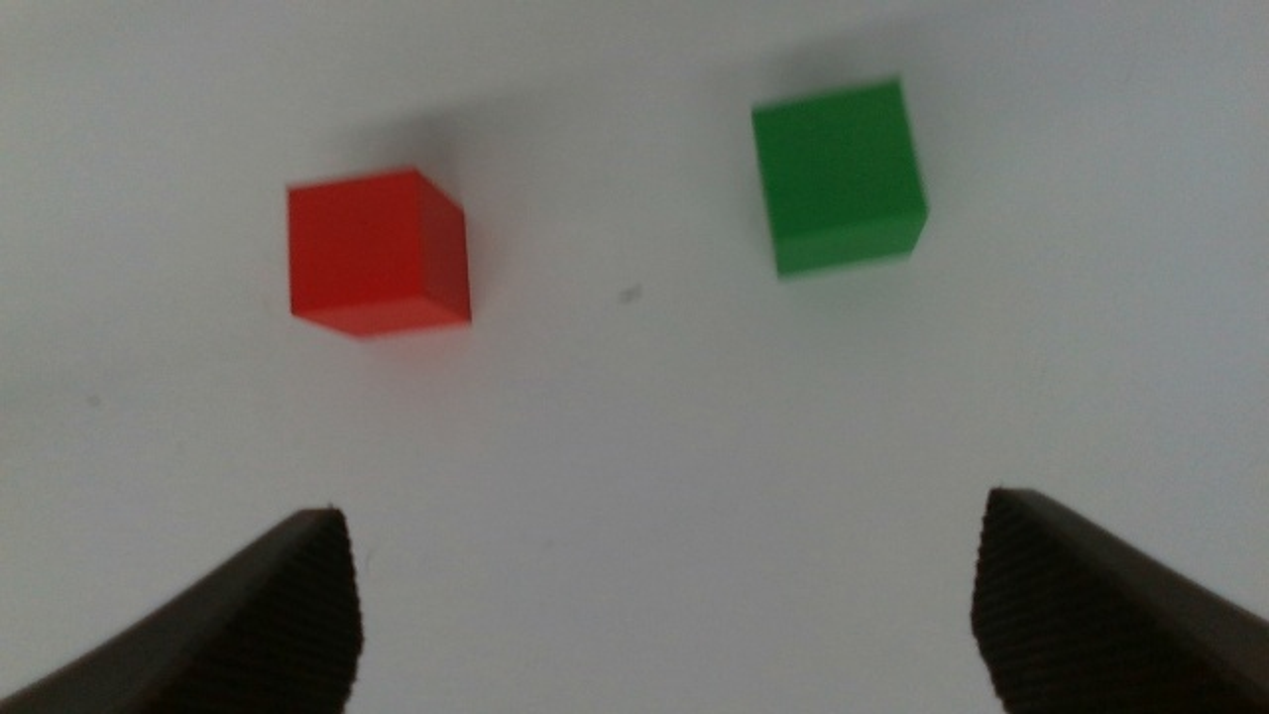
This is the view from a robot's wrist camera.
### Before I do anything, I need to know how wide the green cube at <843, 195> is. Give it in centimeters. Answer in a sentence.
The green cube at <843, 195> measures 4.8 centimetres across.

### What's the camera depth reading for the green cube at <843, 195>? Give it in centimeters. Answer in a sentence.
Looking through the camera, the green cube at <843, 195> is about 28.8 centimetres away.

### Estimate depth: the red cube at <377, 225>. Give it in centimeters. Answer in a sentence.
The distance between the camera and the red cube at <377, 225> comes out to 30.9 centimetres.

